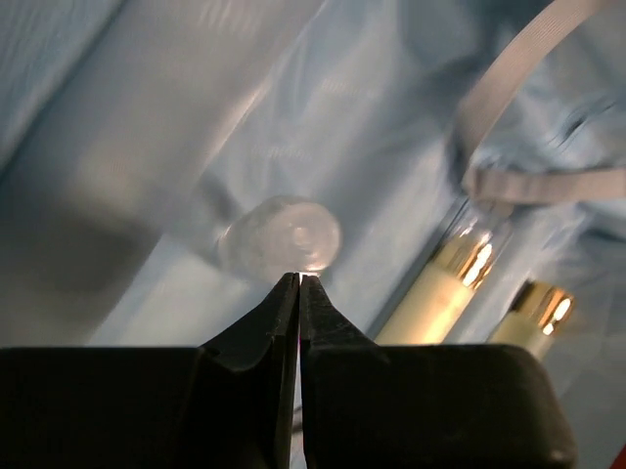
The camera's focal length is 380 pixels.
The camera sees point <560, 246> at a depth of 0.340 meters.
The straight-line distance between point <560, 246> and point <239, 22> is 0.320 meters.
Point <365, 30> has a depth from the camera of 0.224 meters.
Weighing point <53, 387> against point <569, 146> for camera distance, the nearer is point <53, 387>.
